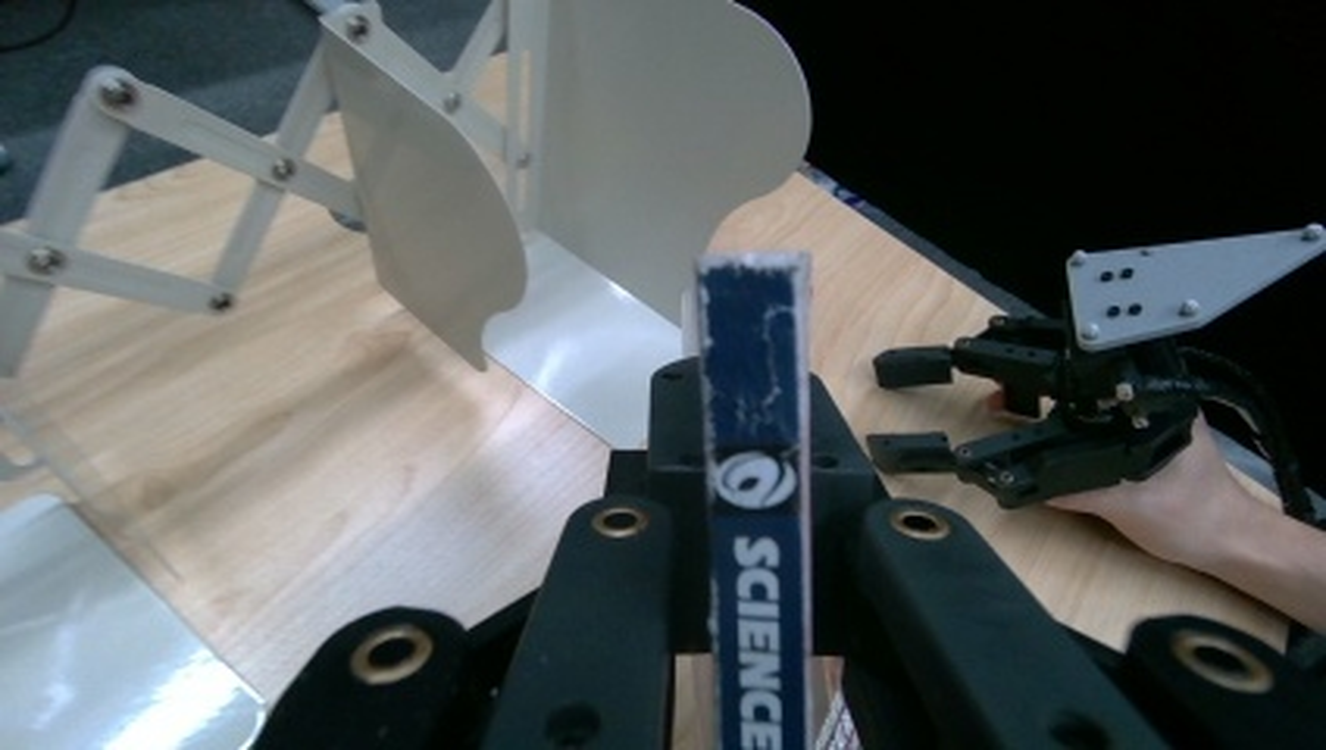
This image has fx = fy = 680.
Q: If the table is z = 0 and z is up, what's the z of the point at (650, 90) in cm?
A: Its height is 12.2 cm.
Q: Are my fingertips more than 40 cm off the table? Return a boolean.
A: False
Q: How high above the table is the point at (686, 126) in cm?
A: Its height is 11.6 cm.
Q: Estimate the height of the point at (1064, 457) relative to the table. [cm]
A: It's 6.7 cm up.
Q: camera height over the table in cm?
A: It's 28.4 cm up.
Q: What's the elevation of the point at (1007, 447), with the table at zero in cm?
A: It's 5.3 cm up.
